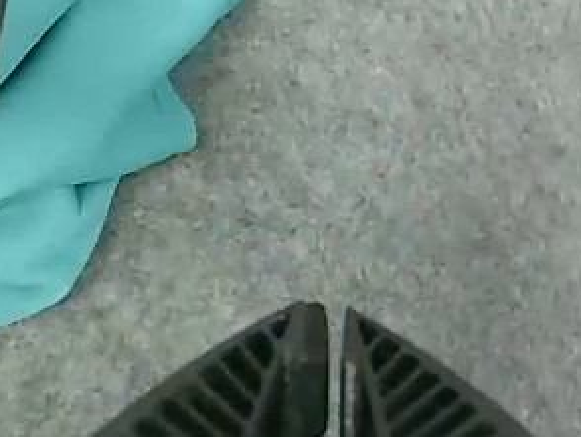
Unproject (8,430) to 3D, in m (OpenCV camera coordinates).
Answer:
(-0.094, 0.071, 0.316)

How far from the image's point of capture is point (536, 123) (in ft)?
1.321

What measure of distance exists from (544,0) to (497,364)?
172 mm

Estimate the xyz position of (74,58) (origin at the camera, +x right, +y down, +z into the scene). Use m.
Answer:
(-0.076, -0.056, 0.323)

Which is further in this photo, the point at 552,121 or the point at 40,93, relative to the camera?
the point at 552,121

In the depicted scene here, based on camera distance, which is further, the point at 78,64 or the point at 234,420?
the point at 78,64

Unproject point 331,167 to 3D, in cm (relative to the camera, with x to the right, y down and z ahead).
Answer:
(1.7, -2.1, 36.5)

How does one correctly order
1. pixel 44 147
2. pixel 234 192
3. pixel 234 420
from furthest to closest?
pixel 234 192
pixel 44 147
pixel 234 420

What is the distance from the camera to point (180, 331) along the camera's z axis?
1.109ft

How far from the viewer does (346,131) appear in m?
0.368

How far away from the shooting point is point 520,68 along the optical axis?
0.402 metres

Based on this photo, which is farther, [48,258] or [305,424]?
[48,258]

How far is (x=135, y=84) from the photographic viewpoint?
0.330 m

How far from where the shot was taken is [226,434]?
0.363 ft

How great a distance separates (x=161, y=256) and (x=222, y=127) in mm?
55

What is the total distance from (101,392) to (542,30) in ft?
0.822

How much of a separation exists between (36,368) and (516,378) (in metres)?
0.199

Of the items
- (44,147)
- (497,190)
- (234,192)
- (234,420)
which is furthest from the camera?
(497,190)

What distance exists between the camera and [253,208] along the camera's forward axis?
0.352m

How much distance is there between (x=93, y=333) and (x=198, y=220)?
0.180 feet

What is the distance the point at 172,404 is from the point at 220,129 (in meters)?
0.247

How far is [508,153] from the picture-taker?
39.6 centimetres

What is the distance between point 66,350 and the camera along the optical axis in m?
0.324
